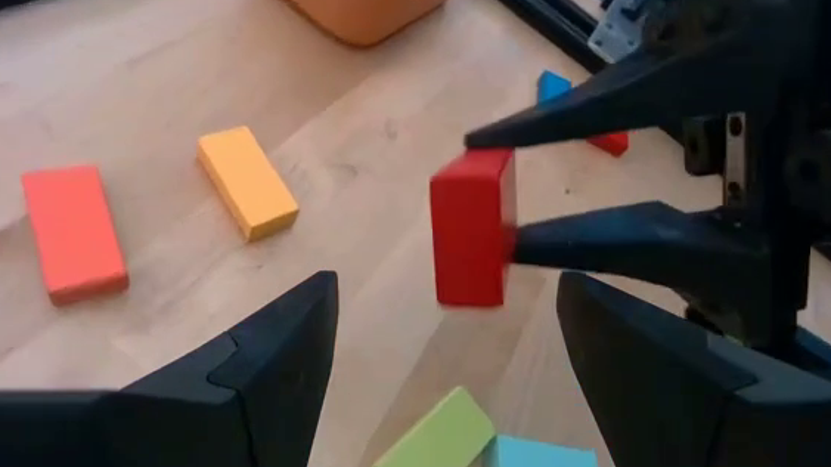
Q1. Setting something down next to the orange block at (245, 181) but not between the red-orange block at (73, 231) and the orange block at (245, 181), which side of the orange block at (245, 181) should it go, right or left?
A1. right

Q2. If a wiper moved leftward across the whole photo, which would it pass later, the red-orange block at (73, 231) or the orange block at (245, 181)?
A2. the red-orange block

